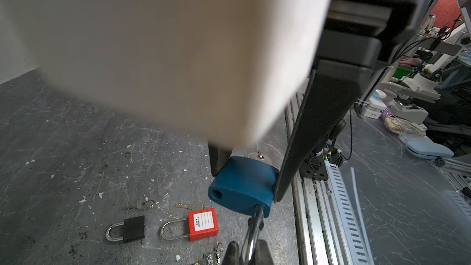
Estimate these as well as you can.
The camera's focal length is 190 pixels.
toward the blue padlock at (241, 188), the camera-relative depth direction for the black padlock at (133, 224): closer
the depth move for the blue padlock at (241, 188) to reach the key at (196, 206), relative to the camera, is farther
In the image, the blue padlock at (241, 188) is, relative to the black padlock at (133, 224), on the right.
